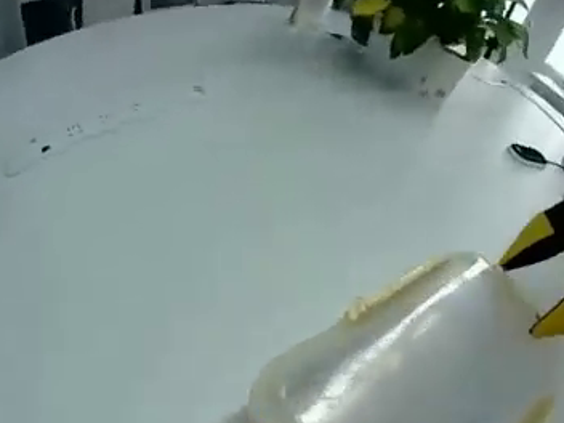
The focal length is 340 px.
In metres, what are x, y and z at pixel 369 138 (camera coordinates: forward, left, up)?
(0.417, -0.107, 0.096)

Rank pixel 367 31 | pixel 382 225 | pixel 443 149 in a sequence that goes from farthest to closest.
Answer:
pixel 367 31, pixel 443 149, pixel 382 225

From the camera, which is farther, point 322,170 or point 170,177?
point 322,170

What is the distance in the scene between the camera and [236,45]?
60.5 cm

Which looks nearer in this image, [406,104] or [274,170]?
[274,170]

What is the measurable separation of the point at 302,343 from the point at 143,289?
116mm

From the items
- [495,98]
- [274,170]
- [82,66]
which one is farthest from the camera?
[495,98]

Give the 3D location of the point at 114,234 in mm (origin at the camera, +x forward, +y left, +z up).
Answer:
(249, 134, -12)

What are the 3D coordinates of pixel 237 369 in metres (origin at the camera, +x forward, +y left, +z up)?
(0.190, 0.029, -0.094)

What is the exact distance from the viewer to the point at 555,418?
0.592 feet

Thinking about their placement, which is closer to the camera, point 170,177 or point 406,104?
point 170,177

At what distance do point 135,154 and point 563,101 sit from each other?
11.888ft

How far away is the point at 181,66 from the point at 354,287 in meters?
0.446

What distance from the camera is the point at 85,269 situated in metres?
0.223

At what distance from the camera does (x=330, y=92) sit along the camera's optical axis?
1.647ft

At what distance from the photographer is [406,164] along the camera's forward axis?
1.285 ft

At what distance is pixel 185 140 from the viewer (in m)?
0.349

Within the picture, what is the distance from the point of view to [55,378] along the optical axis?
0.533 ft

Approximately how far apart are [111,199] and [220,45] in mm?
445

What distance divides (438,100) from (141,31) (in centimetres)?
63.9

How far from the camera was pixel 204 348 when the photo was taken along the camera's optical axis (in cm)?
19.7

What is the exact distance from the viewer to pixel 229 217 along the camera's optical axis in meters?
0.279

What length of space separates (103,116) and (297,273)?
0.317 metres
